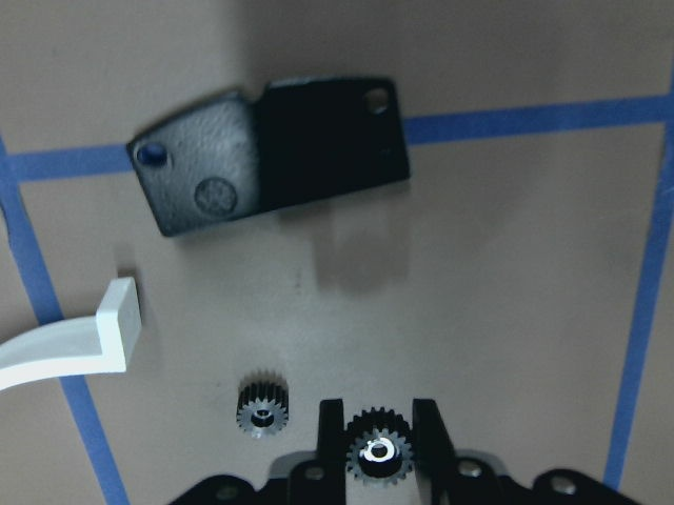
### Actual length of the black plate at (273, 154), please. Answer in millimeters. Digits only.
87

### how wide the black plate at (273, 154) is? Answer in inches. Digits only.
1.4

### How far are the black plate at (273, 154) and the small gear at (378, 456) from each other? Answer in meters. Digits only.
0.103

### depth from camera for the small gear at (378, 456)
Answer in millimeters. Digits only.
156

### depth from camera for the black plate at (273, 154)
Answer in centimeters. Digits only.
15.7

